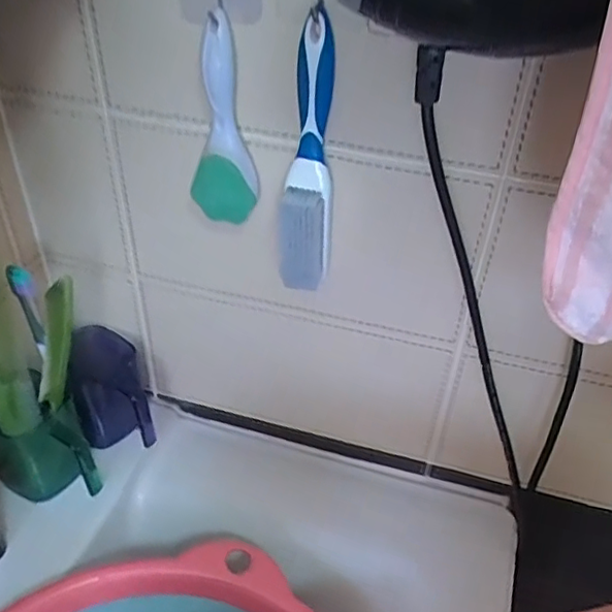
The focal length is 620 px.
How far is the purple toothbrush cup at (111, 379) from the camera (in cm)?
62.1
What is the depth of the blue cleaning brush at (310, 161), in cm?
43.2
